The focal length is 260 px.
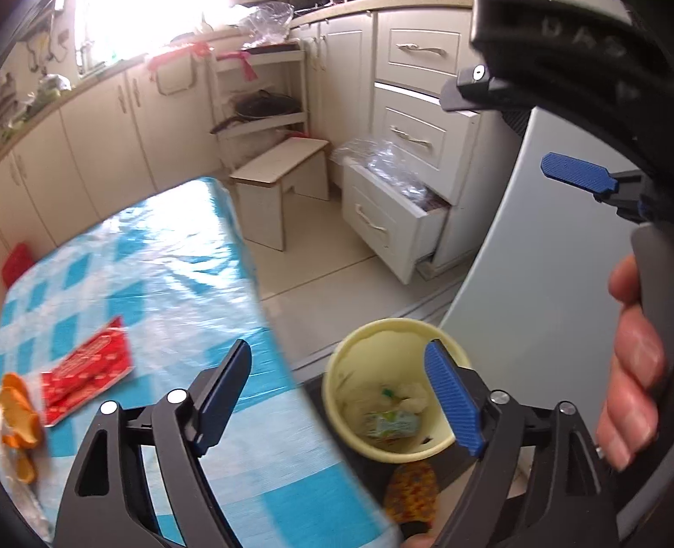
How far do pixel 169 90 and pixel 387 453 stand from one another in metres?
1.27

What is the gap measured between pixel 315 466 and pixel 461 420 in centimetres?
10.0

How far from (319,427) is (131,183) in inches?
54.09

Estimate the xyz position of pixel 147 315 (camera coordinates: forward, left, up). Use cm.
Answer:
(19.8, 17.6, -3.9)

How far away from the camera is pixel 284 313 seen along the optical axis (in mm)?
713

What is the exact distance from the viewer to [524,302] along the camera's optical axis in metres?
0.31

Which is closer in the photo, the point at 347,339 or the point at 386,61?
the point at 347,339

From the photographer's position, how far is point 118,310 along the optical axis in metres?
0.20

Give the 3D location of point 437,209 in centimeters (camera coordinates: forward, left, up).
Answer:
(55.6, -22.8, 14.6)

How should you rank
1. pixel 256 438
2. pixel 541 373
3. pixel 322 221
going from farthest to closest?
pixel 322 221 > pixel 541 373 > pixel 256 438

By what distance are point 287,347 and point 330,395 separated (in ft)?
1.13

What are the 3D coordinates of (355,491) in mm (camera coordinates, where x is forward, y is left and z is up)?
(116, -11, -127)

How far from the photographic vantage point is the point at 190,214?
11.76 inches

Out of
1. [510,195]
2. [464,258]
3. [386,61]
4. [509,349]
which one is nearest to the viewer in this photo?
[510,195]

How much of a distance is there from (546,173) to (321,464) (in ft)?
0.77

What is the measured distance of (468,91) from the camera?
78 mm

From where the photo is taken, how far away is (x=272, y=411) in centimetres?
14.9

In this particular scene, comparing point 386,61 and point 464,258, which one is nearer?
point 386,61

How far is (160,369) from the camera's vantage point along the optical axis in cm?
16.5

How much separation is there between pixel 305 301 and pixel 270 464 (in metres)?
0.62

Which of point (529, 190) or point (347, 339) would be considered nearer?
point (529, 190)

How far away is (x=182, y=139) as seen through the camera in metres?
0.95

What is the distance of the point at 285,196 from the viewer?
1.10m
